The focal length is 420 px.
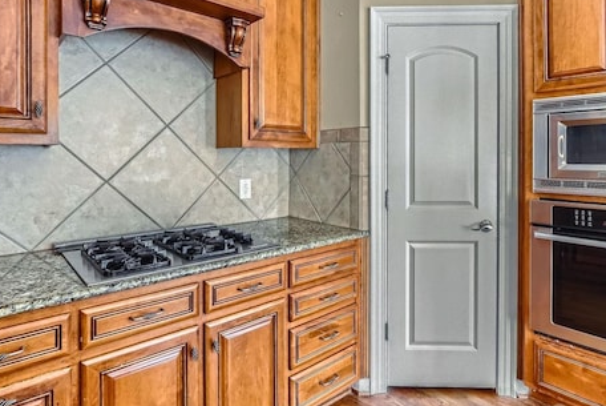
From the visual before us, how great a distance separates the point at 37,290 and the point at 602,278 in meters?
2.29

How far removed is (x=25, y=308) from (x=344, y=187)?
5.23ft

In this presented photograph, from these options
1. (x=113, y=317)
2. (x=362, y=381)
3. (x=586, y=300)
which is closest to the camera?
(x=113, y=317)

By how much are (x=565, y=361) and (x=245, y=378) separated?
157cm

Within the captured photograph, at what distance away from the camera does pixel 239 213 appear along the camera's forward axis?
2.54 meters

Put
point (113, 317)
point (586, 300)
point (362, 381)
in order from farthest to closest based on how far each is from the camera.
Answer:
point (362, 381), point (586, 300), point (113, 317)

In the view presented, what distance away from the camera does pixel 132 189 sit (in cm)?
209

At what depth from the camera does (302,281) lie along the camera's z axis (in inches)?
78.8

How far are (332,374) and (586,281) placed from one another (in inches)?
52.3

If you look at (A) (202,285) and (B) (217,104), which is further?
(B) (217,104)

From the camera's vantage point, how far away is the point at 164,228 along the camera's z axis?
87.3 inches

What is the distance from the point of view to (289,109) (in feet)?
7.66

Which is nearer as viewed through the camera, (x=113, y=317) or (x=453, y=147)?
(x=113, y=317)

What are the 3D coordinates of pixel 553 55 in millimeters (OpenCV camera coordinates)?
(1268, -747, 1999)

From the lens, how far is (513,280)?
227 centimetres

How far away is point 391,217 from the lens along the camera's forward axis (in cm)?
233

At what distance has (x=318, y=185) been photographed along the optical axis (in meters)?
2.55

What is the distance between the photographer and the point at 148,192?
2.14 m

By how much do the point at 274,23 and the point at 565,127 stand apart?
1.60m

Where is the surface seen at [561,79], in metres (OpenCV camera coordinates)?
(1.29, -0.62, 1.98)

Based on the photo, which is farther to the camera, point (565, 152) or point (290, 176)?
point (290, 176)

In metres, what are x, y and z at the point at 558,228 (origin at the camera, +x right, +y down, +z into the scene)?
(1.28, 0.12, 2.04)

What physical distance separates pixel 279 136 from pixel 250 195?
46 centimetres
